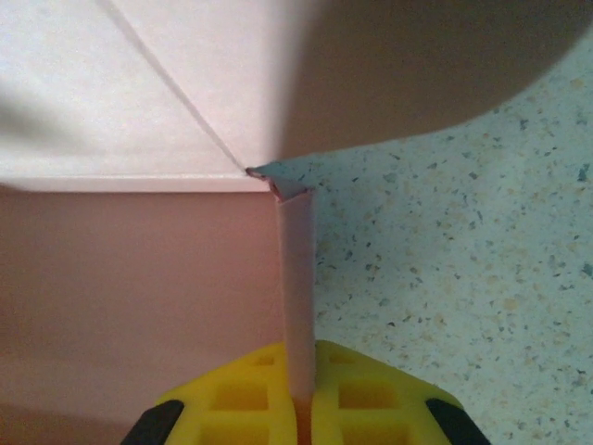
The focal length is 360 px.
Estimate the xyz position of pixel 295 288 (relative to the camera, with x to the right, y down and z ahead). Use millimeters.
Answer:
(0, 11, 64)

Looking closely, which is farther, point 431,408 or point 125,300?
point 125,300

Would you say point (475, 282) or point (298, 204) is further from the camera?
point (475, 282)

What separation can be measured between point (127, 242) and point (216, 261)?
1.24 inches

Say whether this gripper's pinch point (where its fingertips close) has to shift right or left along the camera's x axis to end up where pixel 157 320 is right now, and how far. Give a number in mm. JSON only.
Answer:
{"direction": "left", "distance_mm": 46}

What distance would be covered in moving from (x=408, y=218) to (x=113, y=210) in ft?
0.321

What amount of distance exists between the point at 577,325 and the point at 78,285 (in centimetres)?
16.9

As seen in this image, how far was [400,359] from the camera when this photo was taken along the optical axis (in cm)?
12.7

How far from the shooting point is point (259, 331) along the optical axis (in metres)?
0.109

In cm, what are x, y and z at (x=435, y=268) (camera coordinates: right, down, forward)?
(4.8, 1.4, 12.5)

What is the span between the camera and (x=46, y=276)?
0.402 ft

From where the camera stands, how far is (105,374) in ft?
0.401

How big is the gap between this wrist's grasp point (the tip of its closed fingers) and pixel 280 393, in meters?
0.027

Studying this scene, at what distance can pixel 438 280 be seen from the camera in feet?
0.409

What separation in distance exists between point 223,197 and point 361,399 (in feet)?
0.215

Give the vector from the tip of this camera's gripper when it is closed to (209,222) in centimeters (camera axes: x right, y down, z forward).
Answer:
(-2.8, -3.6, 1.7)

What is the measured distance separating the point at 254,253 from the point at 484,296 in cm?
8.0

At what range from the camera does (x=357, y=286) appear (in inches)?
5.02

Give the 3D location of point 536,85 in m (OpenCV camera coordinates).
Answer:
(0.079, -0.047, 0.119)

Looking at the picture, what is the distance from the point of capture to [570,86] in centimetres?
11.8

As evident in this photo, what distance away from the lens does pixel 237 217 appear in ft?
0.352

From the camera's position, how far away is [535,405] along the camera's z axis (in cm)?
12.3

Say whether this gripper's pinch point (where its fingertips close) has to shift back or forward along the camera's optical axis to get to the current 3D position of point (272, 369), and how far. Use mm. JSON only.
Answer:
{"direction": "back", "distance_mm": 18}

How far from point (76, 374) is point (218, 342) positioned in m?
0.055
